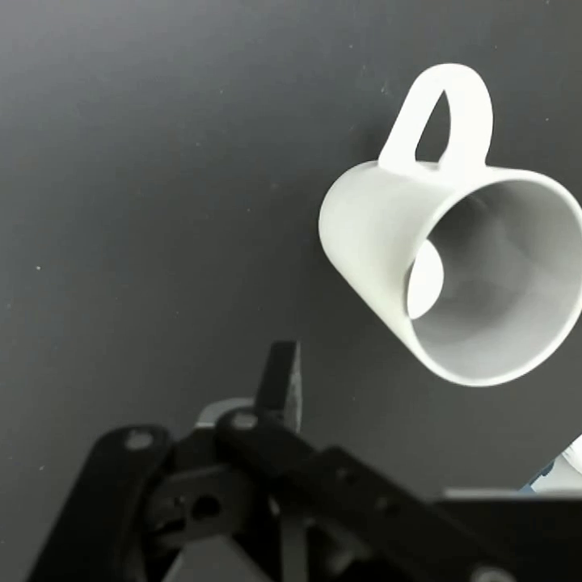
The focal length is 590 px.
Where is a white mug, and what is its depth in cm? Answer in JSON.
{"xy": [454, 235], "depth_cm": 31.8}
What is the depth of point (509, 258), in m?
0.28
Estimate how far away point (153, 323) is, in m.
0.32
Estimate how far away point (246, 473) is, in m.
0.11
